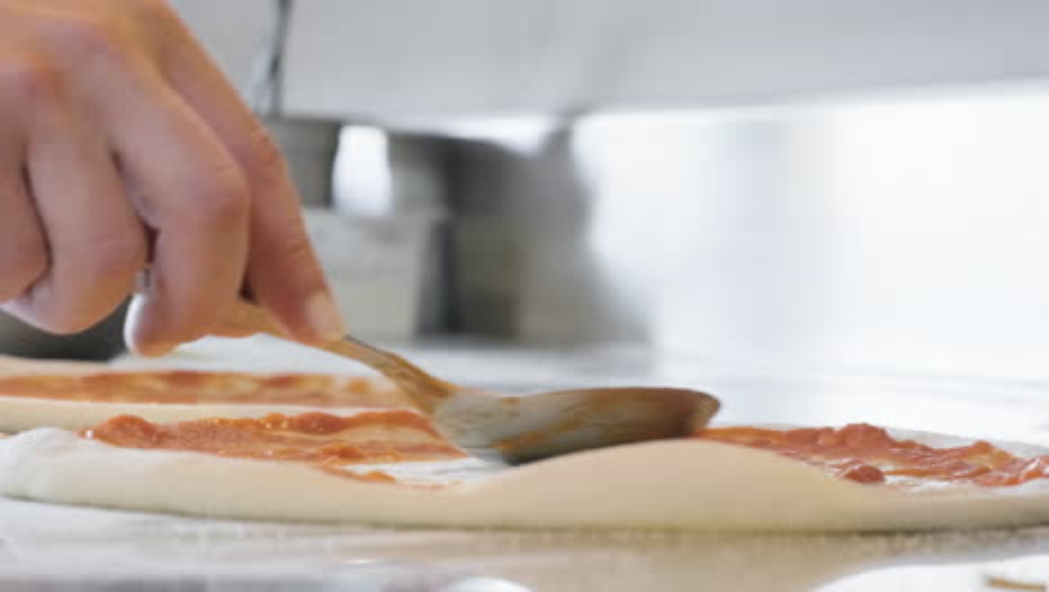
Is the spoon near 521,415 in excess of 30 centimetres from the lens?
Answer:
yes
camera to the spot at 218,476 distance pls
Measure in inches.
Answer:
24.4
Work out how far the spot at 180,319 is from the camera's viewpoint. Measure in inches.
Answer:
24.5
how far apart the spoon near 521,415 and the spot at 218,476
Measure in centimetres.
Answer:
10.3
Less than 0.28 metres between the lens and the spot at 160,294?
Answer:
no
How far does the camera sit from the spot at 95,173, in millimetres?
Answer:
607
